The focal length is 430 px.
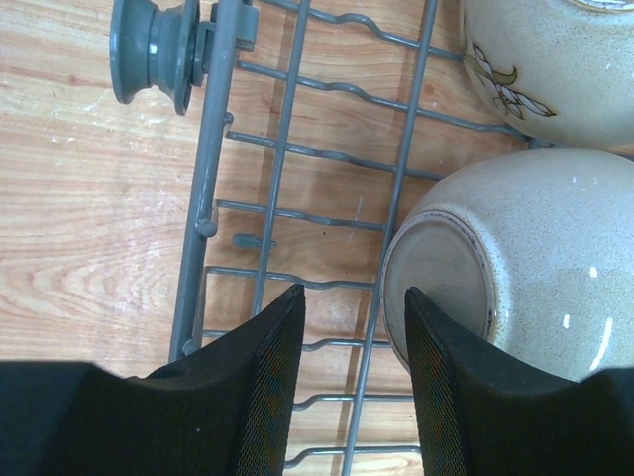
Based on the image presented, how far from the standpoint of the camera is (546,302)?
0.361 ft

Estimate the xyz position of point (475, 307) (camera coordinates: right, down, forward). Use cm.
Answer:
(4.6, 2.0, 12.0)

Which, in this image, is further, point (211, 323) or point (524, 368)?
point (211, 323)

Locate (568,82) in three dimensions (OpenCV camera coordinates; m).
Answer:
(0.087, -0.053, 0.140)

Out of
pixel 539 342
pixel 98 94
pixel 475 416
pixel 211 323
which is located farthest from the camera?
pixel 211 323

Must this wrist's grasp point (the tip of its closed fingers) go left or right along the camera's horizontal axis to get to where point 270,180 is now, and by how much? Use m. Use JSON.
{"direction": "left", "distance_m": 0.033}

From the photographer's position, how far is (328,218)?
0.189 m

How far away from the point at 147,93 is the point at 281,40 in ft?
0.200

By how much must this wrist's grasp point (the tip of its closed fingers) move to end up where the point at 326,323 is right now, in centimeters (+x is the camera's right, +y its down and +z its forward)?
(-0.8, 2.2, 6.3)

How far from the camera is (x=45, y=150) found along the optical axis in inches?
7.05

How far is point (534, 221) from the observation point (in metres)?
0.117

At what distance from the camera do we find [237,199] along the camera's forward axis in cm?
19.5

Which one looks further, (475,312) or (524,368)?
(475,312)

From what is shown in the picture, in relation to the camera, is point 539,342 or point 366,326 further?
point 366,326

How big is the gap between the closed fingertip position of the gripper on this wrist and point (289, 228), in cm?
6.3

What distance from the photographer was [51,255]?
0.606 feet

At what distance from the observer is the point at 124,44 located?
0.317 ft

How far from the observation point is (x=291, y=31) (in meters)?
0.189

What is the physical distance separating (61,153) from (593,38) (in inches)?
7.80

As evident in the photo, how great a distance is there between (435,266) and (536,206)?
3.6 centimetres

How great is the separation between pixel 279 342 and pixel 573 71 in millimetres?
129

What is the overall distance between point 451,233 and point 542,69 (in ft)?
0.226

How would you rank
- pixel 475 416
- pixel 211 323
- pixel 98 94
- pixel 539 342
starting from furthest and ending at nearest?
pixel 211 323
pixel 98 94
pixel 539 342
pixel 475 416

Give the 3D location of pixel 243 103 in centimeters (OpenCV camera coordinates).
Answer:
(-3.2, -5.8, 19.0)

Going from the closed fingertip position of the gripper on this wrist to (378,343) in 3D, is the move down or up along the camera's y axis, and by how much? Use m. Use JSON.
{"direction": "down", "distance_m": 0.034}

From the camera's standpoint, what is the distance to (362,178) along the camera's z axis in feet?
0.671

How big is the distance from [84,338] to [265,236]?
0.089m
